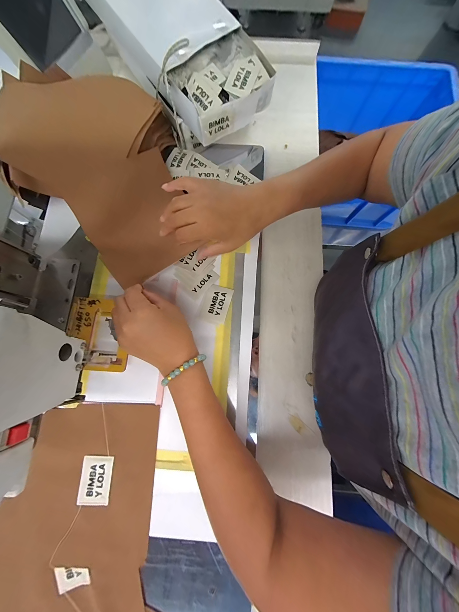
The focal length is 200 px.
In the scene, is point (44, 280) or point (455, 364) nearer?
point (455, 364)

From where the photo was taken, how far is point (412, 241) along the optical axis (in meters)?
0.187

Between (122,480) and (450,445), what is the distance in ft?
1.187

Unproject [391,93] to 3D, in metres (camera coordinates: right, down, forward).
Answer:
(0.457, -0.598, 0.570)

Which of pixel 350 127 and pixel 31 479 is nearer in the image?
pixel 31 479

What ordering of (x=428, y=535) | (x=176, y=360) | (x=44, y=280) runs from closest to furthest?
(x=428, y=535)
(x=176, y=360)
(x=44, y=280)

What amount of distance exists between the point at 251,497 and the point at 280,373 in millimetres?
160

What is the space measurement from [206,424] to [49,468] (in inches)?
9.52

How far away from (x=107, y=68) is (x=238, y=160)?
1.167 feet

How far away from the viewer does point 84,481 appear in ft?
0.903

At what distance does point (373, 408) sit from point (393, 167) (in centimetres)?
28.3

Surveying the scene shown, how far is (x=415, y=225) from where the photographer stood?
18.5 cm

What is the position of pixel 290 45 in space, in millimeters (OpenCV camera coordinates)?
(137, -583, 452)

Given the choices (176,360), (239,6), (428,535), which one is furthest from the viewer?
(239,6)

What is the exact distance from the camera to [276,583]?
176 mm

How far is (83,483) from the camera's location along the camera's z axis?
27.4cm

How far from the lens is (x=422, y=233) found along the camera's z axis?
180mm

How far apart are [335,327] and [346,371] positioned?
0.161 ft

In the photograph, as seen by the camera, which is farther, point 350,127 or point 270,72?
point 350,127

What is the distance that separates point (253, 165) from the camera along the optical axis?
1.539ft

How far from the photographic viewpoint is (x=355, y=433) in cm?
19.7

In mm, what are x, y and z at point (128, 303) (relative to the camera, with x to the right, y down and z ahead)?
(-122, -3, 244)

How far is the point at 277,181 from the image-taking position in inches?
10.93
